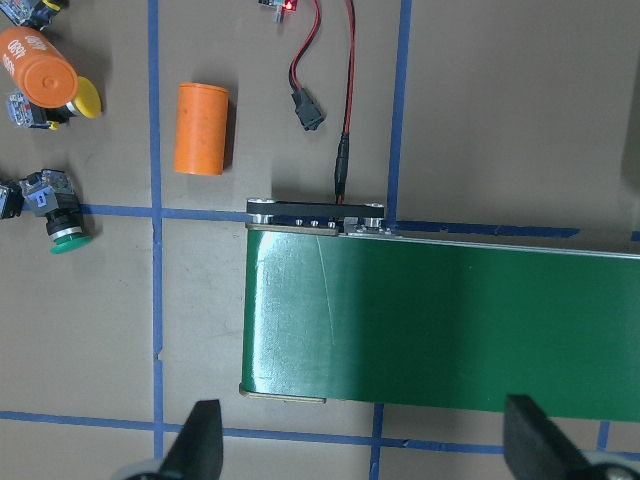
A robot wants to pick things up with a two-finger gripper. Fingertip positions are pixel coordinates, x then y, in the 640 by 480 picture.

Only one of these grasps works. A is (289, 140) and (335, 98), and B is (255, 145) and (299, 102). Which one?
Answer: A

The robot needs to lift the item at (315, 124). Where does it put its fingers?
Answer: [[287, 120], [324, 97]]

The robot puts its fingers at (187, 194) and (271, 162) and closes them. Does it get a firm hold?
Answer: No

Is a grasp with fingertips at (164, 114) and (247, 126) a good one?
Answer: Yes

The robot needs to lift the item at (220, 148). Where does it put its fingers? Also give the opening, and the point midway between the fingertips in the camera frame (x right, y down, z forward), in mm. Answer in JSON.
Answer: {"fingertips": [[172, 128], [238, 135]], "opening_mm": 66, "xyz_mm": [-114, -106, 449]}

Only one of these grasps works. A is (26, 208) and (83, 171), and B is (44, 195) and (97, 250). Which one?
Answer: A

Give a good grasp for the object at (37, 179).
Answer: [[44, 220], [85, 199]]

